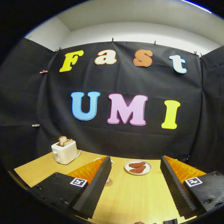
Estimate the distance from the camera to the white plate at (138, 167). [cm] 60.2 centimeters
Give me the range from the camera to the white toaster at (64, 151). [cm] 63.5 centimeters
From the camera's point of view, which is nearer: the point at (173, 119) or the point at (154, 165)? The point at (154, 165)
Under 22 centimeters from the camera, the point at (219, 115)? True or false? False
